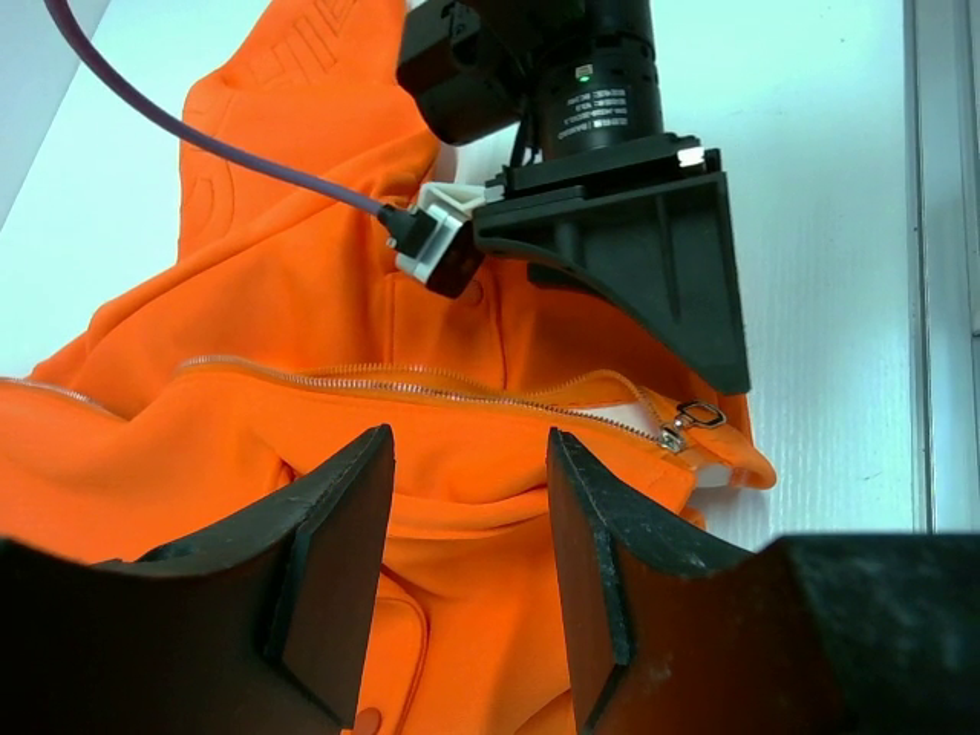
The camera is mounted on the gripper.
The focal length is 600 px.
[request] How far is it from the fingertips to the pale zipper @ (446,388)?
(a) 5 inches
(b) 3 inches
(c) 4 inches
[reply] a
